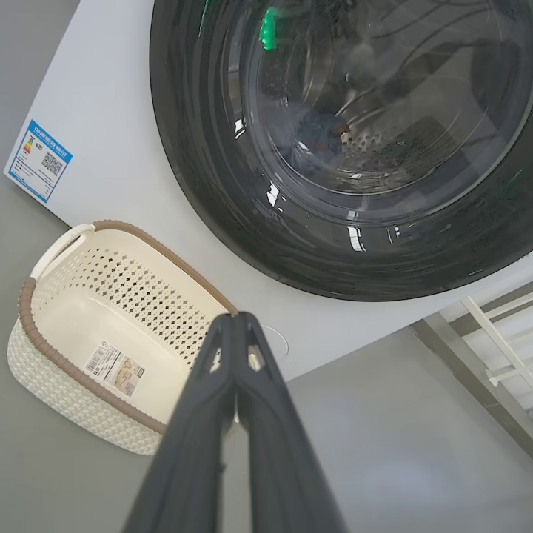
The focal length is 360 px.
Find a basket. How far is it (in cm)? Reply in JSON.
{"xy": [118, 306], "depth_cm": 54.3}
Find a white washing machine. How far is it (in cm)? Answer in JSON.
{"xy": [379, 152], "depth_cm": 40.7}
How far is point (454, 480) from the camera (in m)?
1.001
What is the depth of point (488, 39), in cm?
31.8
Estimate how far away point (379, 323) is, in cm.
52.6
